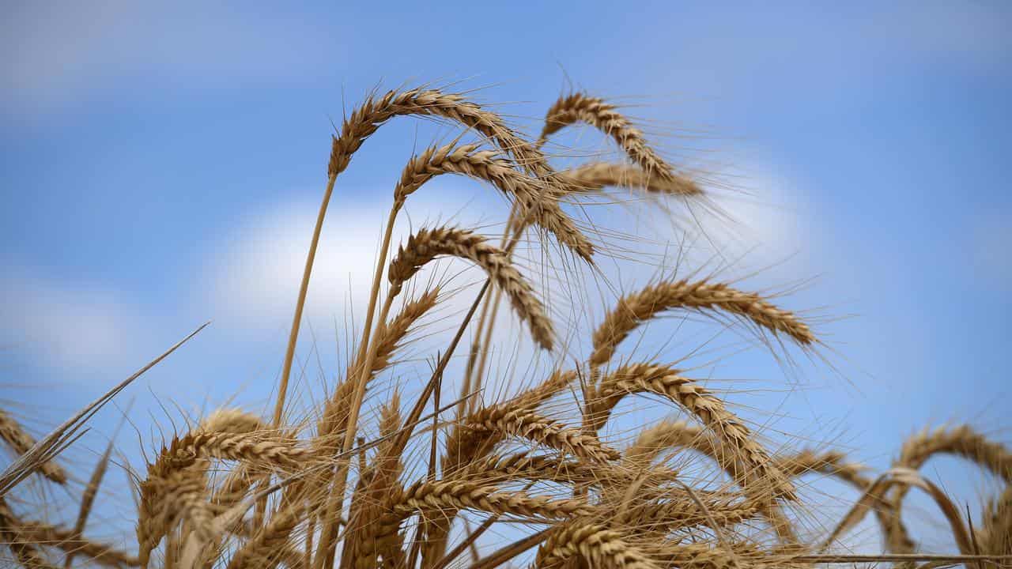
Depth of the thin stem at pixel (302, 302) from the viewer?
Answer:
15.4 inches.
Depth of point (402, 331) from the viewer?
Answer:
14.5 inches.
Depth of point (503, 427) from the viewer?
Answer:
13.1 inches.
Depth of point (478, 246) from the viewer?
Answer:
13.4 inches.
